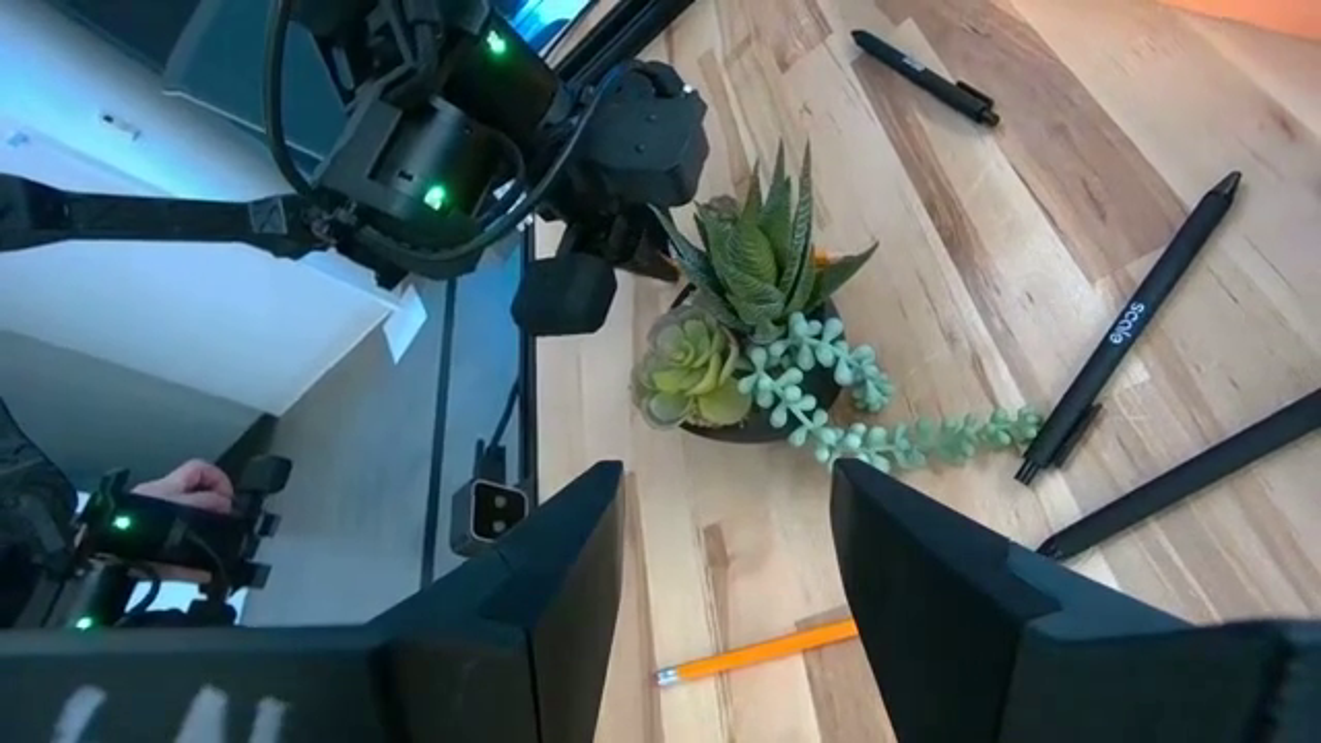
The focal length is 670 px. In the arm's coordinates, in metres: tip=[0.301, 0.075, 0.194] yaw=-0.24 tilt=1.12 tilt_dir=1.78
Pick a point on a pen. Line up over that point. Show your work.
Pen: pixel (1076, 413)
Going straight down, the gripper lands at: (1084, 661)
Gap right in the picture ≈ 0.025 m
Gap up in the picture ≈ 0.085 m
Picture right, in the arm's axes = (cos(yaw), sin(yaw)) = (cos(-0.24), sin(-0.24)) = (0.971, -0.238)
Picture up, in the arm's axes = (-sin(yaw), cos(yaw)) = (0.238, 0.971)
Move = gap right · picture right + gap up · picture up = 0.025 · (0.971, -0.238) + 0.085 · (0.238, 0.971) = (0.045, 0.077) m
New position = tip + move = (0.301, 0.075) + (0.045, 0.077) = (0.346, 0.152) m
Length of the move = √(0.045² + 0.077²) = 0.089 m
Lined up before the move (within 0.02 m)? 0.089 ≥ 0.02, so no
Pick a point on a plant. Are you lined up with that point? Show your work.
Plant: pixel (686, 384)
Going straight down, the gripper lands at: (1084, 661)
Gap right in the picture ≈ -0.112 m
Gap up in the picture ≈ 0.122 m
Picture right, in the arm's axes = (cos(yaw), sin(yaw)) = (cos(-0.24), sin(-0.24)) = (0.971, -0.238)
Picture up, in the arm's axes = (-sin(yaw), cos(yaw)) = (0.238, 0.971)
Move = gap right · picture right + gap up · picture up = -0.112 · (0.971, -0.238) + 0.122 · (0.238, 0.971) = (-0.080, 0.145) m
New position = tip + move = (0.301, 0.075) + (-0.080, 0.145) = (0.221, 0.220) m
Length of the move = √((-0.080)² + 0.145²) = 0.166 m
Lined up (within 0.02 m)? 0.166 ≥ 0.02, so no
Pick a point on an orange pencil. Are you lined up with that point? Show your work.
Orange pencil: pixel (822, 636)
Going straight down, the gripper lands at: (1084, 661)
Gap right in the picture ≈ -0.101 m
Gap up in the picture ≈ 0.022 m
Picture right, in the arm's axes = (cos(yaw), sin(yaw)) = (cos(-0.24), sin(-0.24)) = (0.971, -0.238)
Picture up, in the arm's axes = (-sin(yaw), cos(yaw)) = (0.238, 0.971)
Move = gap right · picture right + gap up · picture up = -0.101 · (0.971, -0.238) + 0.022 · (0.238, 0.971) = (-0.093, 0.045) m
New position = tip + move = (0.301, 0.075) + (-0.093, 0.045) = (0.208, 0.120) m
Length of the move = √((-0.093)² + 0.045²) = 0.103 m
Lined up (within 0.02 m)? 0.103 ≥ 0.02, so no
